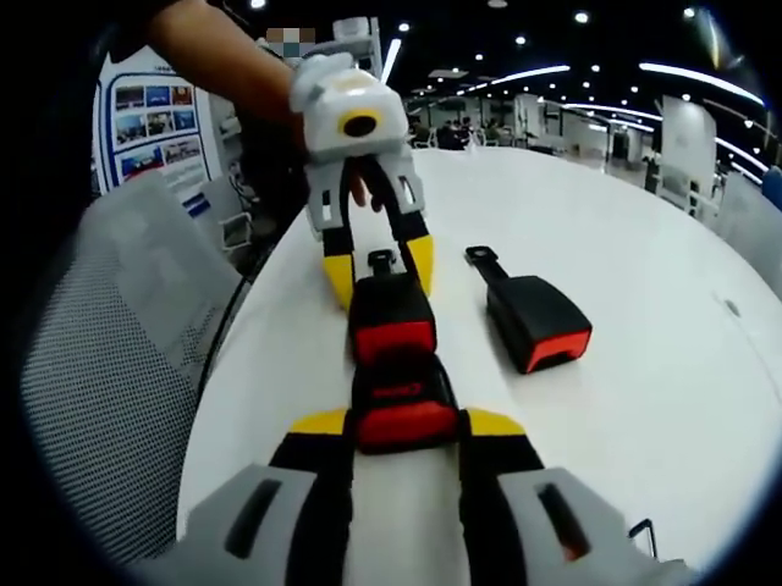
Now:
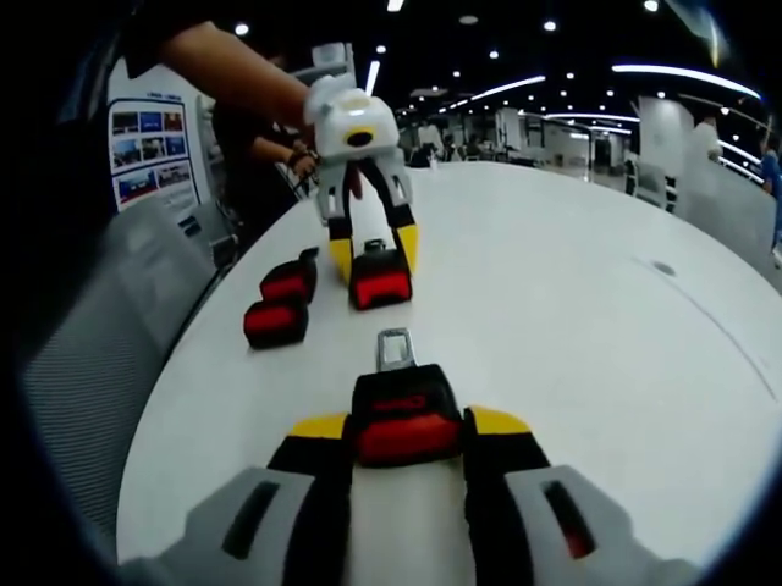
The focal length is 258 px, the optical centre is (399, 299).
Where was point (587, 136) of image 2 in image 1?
[605, 128]
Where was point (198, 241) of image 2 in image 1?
[206, 220]
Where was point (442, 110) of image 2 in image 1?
[460, 92]
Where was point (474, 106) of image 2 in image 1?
[493, 90]
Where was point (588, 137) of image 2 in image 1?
[606, 129]
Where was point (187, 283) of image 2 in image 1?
[202, 295]
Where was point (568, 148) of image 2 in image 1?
[586, 139]
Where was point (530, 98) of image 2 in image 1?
[552, 86]
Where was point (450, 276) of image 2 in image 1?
[593, 313]
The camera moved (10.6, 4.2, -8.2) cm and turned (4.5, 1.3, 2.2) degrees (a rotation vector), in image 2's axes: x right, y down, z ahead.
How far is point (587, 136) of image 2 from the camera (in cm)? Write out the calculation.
In image 1: (605, 128)
Lens distortion: too large to triangulate
Depth by eye ≈ 363.8 cm
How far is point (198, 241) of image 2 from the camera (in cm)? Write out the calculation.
In image 1: (206, 220)
Lens distortion: too large to triangulate
Depth by eye ≈ 150.7 cm
